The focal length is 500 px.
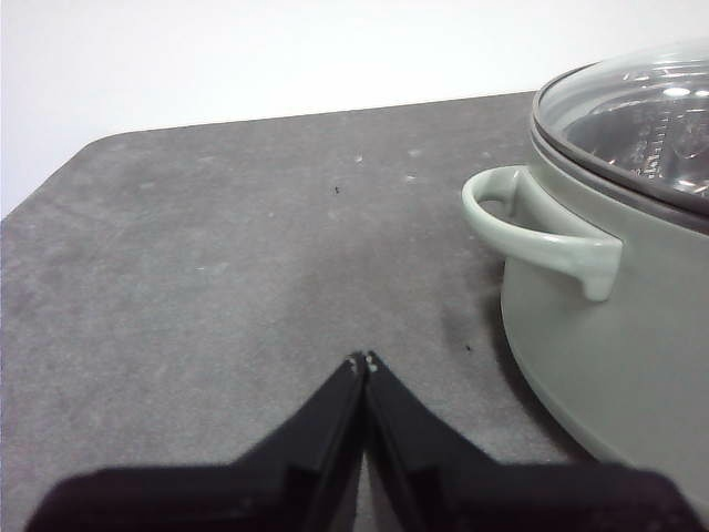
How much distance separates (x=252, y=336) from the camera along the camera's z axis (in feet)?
1.09

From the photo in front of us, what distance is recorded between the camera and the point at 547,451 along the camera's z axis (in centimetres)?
24.3

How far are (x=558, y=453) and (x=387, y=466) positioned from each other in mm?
184

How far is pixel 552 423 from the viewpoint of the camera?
0.26 meters

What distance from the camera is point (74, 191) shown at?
57.9cm

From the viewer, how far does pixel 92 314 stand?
0.37m

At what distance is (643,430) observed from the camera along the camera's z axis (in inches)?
7.22

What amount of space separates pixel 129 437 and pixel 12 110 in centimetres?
69.1

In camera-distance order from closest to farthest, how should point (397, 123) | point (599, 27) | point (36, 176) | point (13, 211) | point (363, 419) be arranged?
point (363, 419) → point (13, 211) → point (397, 123) → point (599, 27) → point (36, 176)

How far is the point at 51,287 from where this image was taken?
40.6cm

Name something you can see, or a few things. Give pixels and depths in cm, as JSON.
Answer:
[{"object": "lid", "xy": [636, 118], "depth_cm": 28.7}]

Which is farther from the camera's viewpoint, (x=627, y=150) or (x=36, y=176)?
(x=36, y=176)

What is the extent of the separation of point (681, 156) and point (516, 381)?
0.17 meters

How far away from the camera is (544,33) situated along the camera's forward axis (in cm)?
73.1

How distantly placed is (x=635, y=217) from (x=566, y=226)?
0.03m

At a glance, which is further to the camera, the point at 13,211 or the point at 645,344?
the point at 13,211

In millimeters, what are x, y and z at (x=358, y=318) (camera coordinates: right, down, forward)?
(-3, 35, 340)

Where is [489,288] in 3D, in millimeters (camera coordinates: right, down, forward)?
(89, 16, 354)
